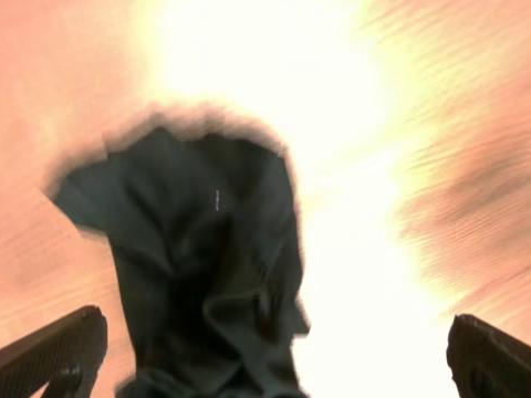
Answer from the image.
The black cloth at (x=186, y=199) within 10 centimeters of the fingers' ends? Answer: no
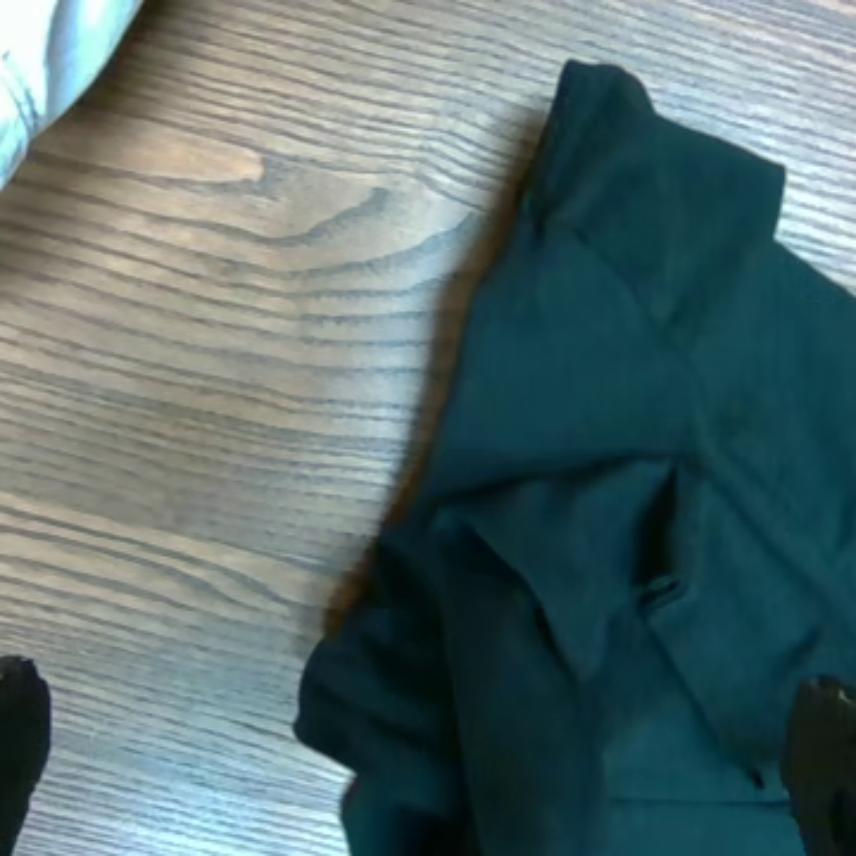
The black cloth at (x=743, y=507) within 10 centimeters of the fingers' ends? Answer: no
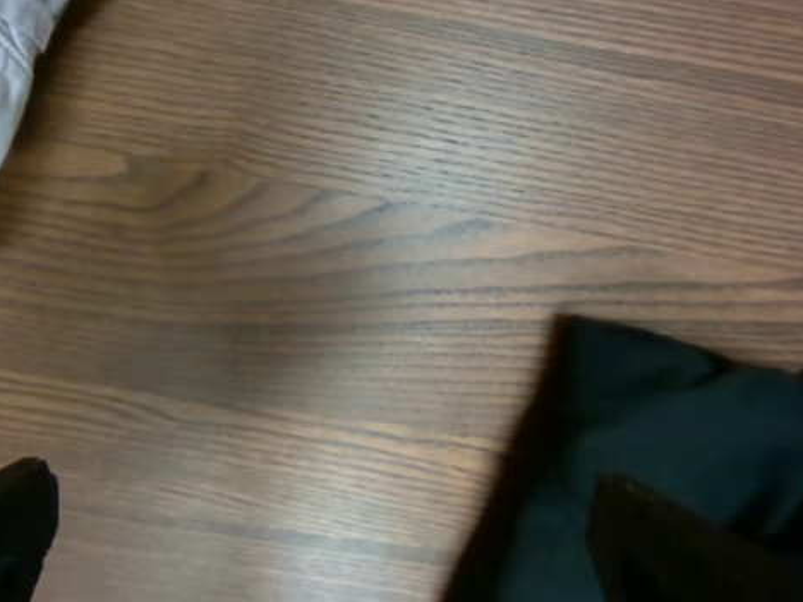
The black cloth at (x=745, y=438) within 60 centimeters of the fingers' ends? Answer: yes
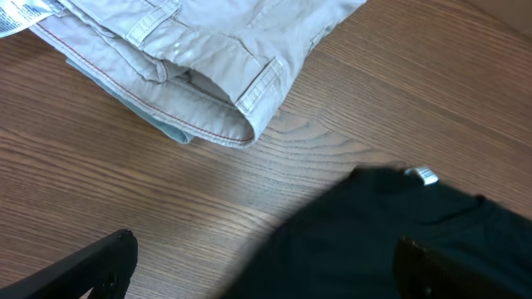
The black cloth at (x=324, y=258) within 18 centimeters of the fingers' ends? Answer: no
